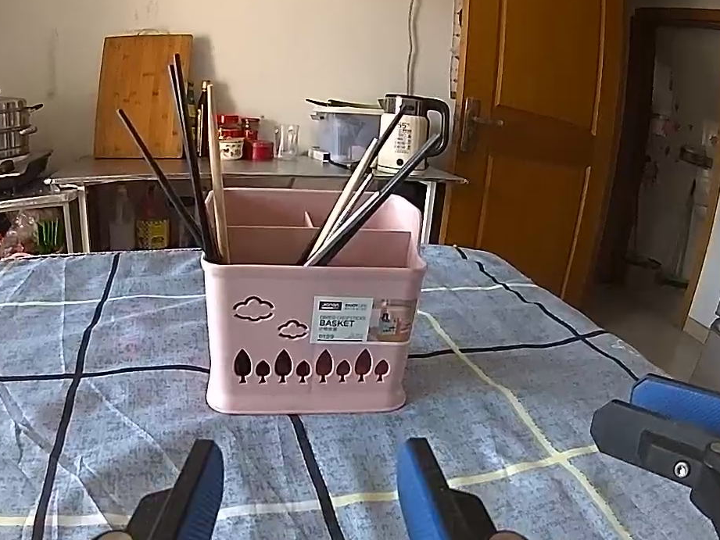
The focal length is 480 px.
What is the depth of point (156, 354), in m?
0.392
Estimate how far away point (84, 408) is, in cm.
31.9
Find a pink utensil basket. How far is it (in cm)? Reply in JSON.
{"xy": [299, 337], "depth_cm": 32.0}
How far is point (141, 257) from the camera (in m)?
0.600
